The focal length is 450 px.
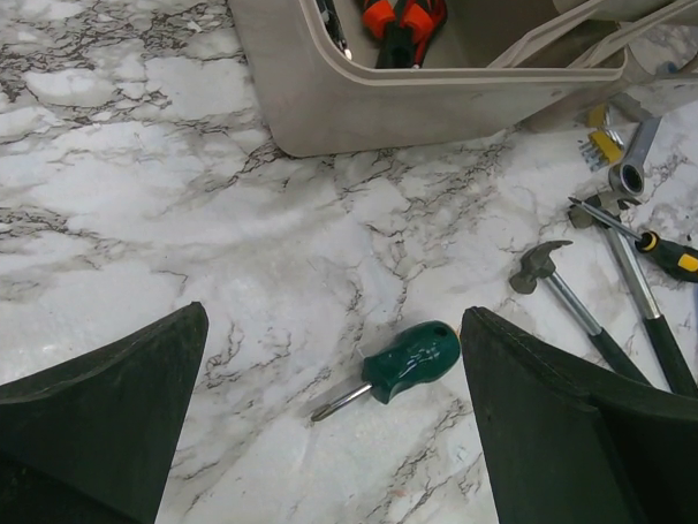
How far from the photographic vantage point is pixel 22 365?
0.658 feet

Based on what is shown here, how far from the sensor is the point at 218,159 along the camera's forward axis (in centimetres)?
26.3

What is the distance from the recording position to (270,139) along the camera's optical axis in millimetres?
281

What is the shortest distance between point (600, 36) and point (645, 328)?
257 millimetres

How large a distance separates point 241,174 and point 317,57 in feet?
0.342

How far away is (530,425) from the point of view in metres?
0.092

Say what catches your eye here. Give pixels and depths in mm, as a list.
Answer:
- green screwdriver (409, 358): 253 mm

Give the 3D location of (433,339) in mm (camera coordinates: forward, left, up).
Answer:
(260, -49, -44)

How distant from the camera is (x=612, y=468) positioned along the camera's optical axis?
0.208ft

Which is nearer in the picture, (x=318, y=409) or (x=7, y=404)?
(x=7, y=404)

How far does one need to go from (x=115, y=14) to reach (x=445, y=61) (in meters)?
0.232

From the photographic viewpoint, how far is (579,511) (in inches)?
2.90

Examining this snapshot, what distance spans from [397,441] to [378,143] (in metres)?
0.184

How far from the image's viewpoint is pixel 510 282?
0.337m

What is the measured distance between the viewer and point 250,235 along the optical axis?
26.1 cm

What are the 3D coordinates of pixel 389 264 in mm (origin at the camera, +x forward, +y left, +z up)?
(296, -27, -1)

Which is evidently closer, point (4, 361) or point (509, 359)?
point (509, 359)

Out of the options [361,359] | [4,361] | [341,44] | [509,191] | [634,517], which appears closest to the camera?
[634,517]
